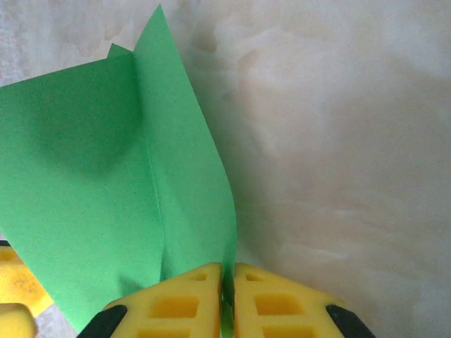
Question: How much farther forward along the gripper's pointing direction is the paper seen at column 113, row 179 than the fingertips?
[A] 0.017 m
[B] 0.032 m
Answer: B

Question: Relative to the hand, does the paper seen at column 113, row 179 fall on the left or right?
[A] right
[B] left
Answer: B

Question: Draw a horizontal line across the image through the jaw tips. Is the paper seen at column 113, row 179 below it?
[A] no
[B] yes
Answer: A

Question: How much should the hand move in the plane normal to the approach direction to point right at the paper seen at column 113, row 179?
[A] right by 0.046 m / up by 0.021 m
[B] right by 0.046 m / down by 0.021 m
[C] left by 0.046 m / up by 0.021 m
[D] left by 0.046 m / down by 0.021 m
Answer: C

